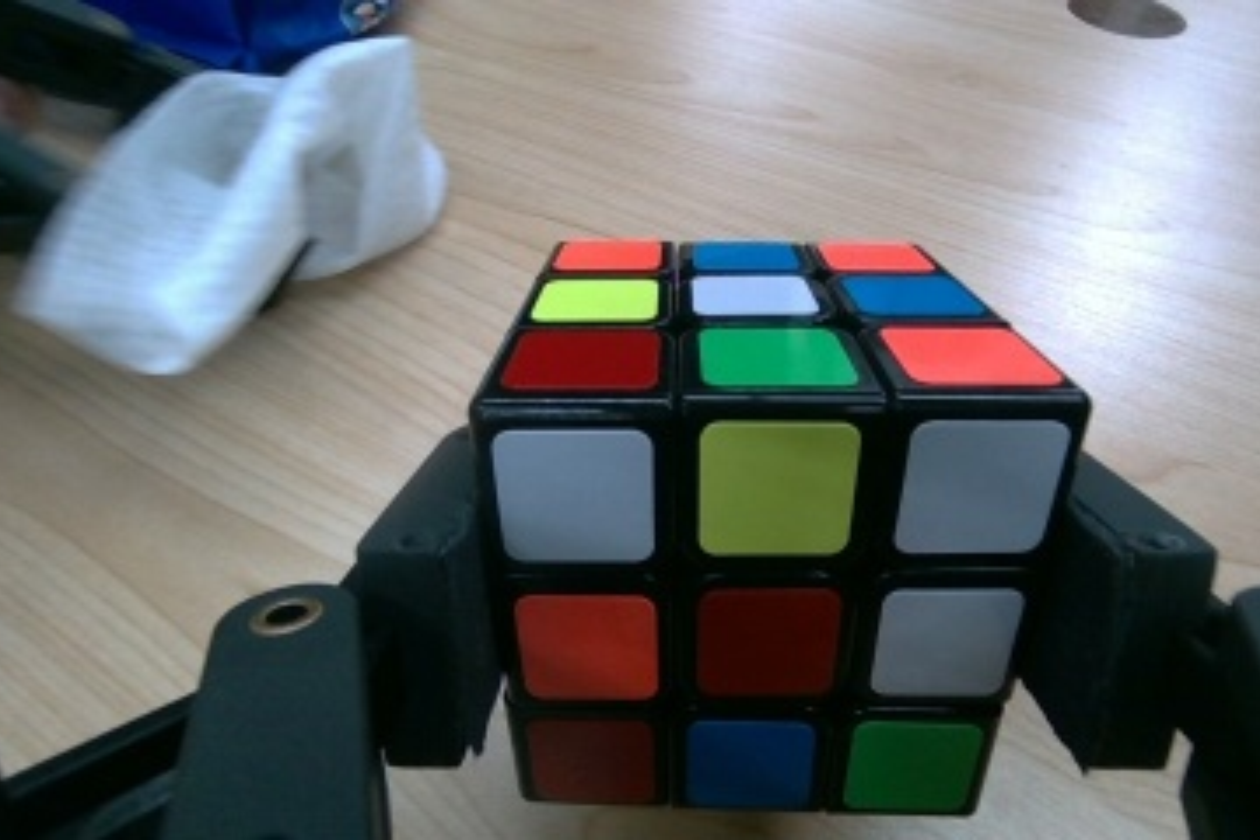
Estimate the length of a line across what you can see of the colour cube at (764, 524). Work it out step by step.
Physical size ≈ 5.3 cm
Endpoints: (485, 518), (1048, 531)
Size in the image = √((1048 - 485)² + (531 - 518)²) = 563 px
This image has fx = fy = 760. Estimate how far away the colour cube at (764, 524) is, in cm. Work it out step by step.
Depth = focal length × physical size / size in the image = 760 × 5.3 / 563 = 7.2 cm
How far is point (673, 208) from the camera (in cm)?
22.6
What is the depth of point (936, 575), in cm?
7.3
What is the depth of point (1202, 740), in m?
0.064
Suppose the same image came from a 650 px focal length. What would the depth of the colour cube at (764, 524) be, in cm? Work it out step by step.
Depth = focal length × physical size / size in the image = 650 × 5.3 / 563 = 6.1 cm
